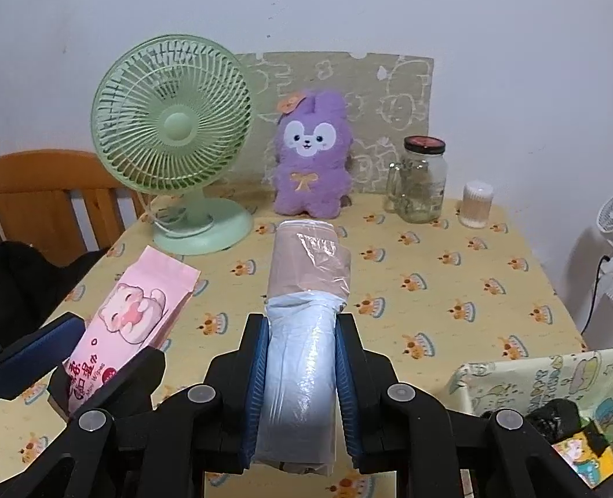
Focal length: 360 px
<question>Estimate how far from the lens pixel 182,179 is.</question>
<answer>About 44.5 centimetres.</answer>
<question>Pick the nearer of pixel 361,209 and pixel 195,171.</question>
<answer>Pixel 195,171.</answer>
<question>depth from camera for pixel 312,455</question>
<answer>About 9.2 centimetres.</answer>
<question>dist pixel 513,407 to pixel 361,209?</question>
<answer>About 46.1 centimetres.</answer>
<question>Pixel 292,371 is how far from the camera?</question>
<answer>About 10.1 centimetres.</answer>
